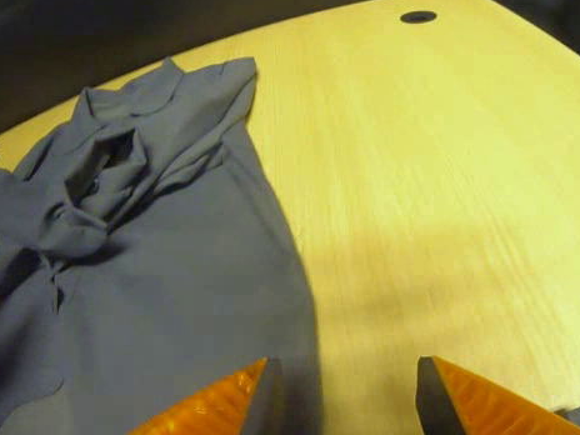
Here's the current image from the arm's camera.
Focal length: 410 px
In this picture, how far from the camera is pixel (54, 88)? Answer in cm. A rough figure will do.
The camera is separated from pixel (54, 88) by 63 cm.
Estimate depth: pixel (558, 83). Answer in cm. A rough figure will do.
From where the picture was taken, pixel (558, 83) is about 31 cm away.
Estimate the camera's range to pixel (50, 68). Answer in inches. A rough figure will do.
The z-distance from the camera to pixel (50, 68) is 23 in.
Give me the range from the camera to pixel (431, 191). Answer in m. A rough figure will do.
The distance from the camera to pixel (431, 191) is 0.27 m.
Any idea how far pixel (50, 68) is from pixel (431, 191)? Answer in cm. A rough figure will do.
The direct distance between pixel (50, 68) and pixel (431, 191) works out to 68 cm.
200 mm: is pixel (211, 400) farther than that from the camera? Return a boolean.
false
